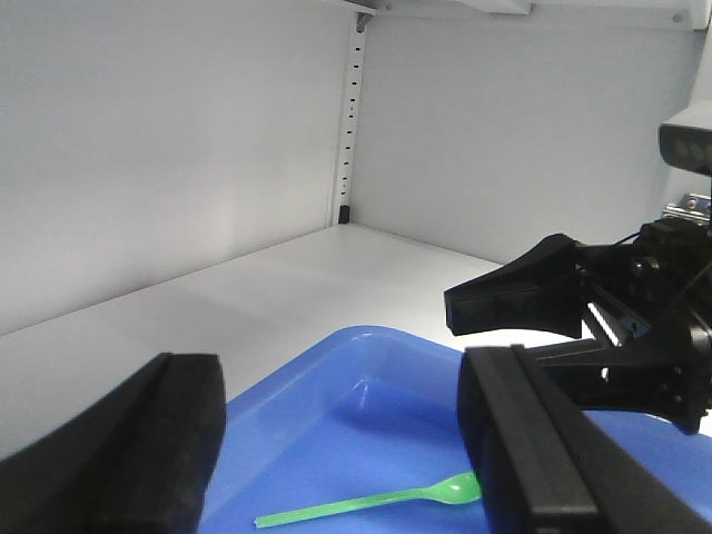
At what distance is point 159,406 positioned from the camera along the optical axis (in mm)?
91

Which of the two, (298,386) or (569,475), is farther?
(298,386)

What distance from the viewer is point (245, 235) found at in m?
0.57

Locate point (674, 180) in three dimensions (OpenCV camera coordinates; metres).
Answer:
(0.295, -0.055, 0.487)

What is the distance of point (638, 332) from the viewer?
0.22 m

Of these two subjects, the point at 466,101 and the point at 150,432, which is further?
the point at 466,101

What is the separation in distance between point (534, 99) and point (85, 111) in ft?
1.37

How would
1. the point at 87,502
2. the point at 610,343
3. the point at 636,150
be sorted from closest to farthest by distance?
the point at 87,502 → the point at 610,343 → the point at 636,150

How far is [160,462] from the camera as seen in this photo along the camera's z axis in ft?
0.26

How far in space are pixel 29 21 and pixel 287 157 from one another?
0.29 meters

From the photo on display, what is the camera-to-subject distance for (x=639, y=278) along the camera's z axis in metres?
0.24

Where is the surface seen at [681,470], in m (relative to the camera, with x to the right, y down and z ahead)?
(0.173, 0.116, 0.279)

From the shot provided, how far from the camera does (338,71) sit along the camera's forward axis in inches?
24.99

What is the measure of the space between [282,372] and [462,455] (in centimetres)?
10.8

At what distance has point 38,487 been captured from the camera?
0.07 m

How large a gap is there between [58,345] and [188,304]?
0.10m

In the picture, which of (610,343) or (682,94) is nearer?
(610,343)

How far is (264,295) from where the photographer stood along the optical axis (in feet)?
1.56

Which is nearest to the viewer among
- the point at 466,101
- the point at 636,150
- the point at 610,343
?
the point at 610,343

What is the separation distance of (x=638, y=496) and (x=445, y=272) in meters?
0.52

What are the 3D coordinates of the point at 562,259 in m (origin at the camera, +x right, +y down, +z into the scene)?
(0.104, 0.008, 0.260)

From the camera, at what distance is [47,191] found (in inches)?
14.96

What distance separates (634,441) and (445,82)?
0.42 metres
